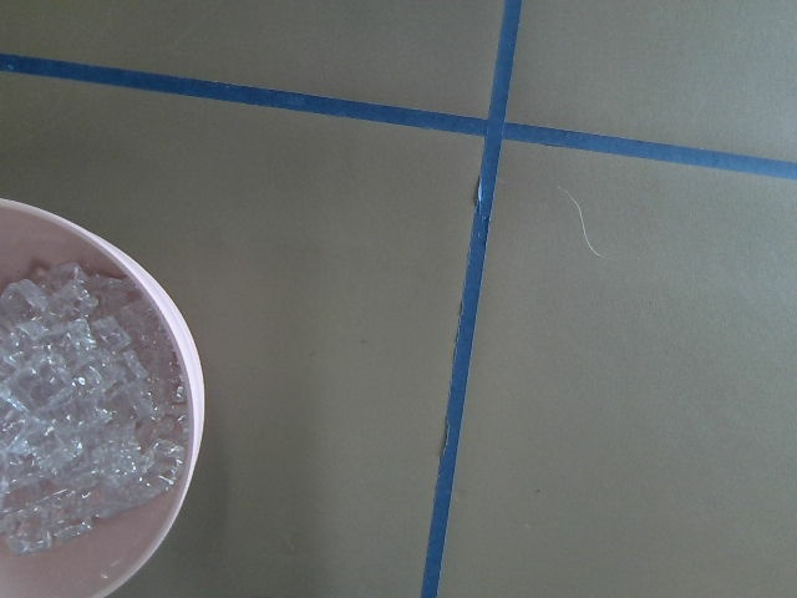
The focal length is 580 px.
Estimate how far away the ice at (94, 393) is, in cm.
32.2
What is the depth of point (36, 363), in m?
0.307
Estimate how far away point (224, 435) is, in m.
0.360
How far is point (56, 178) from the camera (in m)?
0.344
